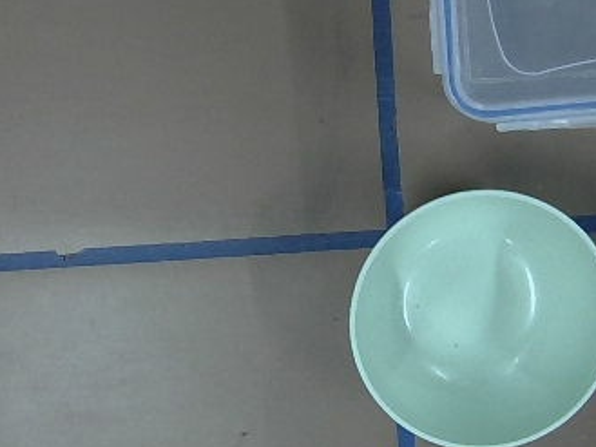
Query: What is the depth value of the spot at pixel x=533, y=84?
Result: The depth is 379 millimetres.
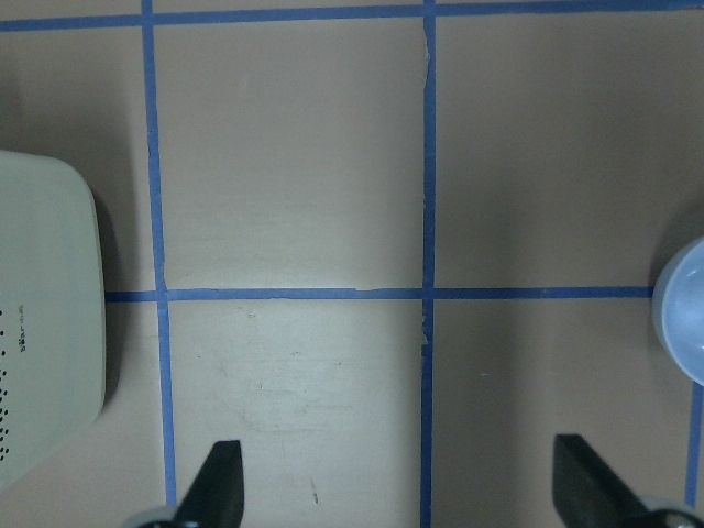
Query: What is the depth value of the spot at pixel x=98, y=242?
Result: The depth is 436 millimetres.
